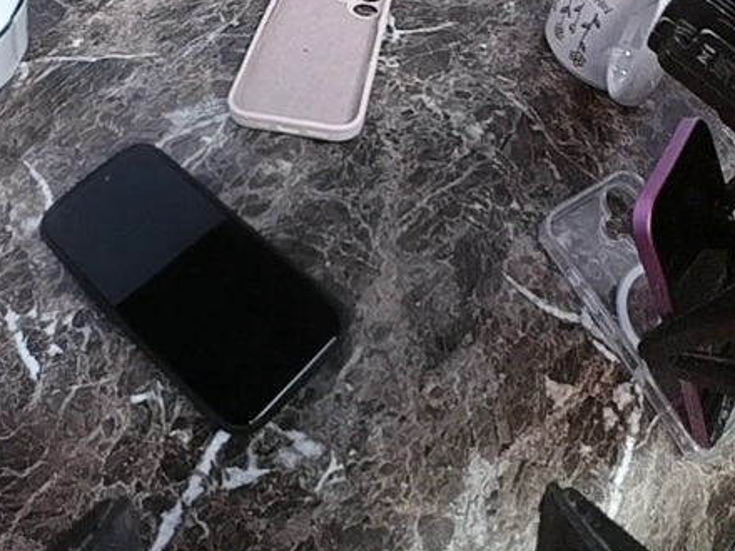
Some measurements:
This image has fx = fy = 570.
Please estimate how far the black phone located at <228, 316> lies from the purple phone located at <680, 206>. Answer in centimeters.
Approx. 18.9 cm.
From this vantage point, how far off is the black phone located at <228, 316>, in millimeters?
Approx. 242 mm.
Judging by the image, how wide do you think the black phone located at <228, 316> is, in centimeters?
Approx. 7.4 cm.
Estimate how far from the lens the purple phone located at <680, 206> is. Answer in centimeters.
Approx. 18.7 cm.
